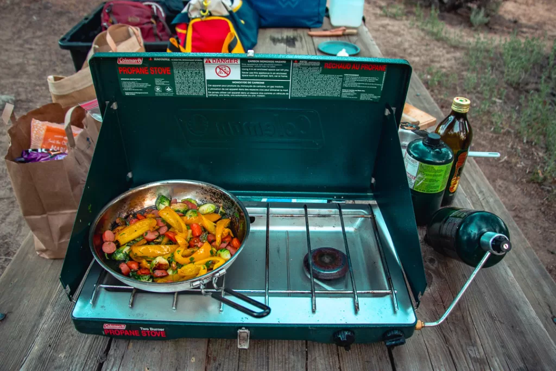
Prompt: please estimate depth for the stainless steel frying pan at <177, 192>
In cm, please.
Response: 104.5 centimeters

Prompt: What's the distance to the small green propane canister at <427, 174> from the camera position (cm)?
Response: 100.1 centimeters

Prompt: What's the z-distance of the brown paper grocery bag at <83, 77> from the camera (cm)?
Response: 132.6 centimeters

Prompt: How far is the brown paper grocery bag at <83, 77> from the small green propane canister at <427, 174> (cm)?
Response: 87.8 centimeters

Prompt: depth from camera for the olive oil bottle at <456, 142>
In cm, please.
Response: 107.1 centimeters

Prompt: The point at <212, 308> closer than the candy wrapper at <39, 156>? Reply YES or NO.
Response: YES

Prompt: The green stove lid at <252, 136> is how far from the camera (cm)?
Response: 102.8 centimeters

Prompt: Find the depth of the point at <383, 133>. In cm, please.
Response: 101.7 centimeters

